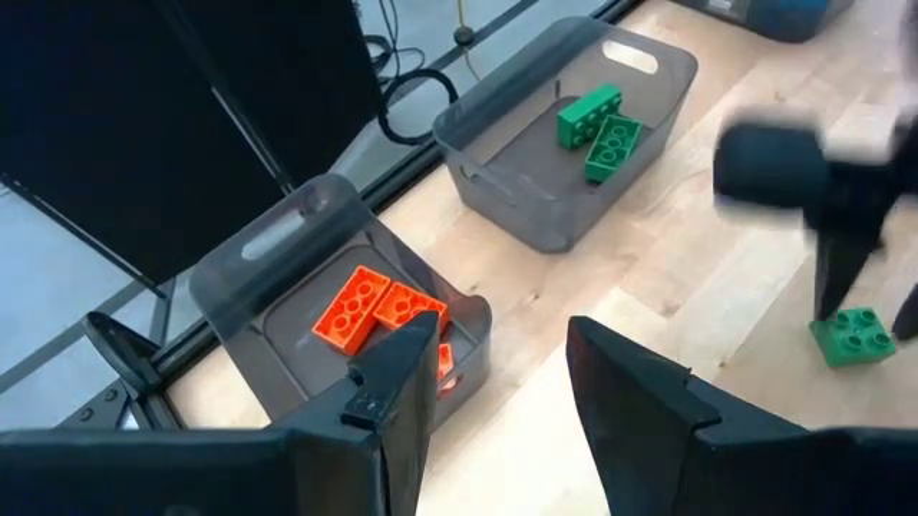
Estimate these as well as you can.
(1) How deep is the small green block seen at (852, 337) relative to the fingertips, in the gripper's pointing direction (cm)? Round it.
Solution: Close to 16 cm.
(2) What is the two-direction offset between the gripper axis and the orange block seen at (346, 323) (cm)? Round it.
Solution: To center the orange block seen at (346, 323) on the tool axis, the gripper moves 10 cm to the left and 11 cm down.
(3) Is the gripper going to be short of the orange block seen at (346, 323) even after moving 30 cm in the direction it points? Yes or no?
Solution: no
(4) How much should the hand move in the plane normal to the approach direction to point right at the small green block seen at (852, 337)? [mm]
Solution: It's 239 mm to the right and 90 mm down in the gripper's frame.
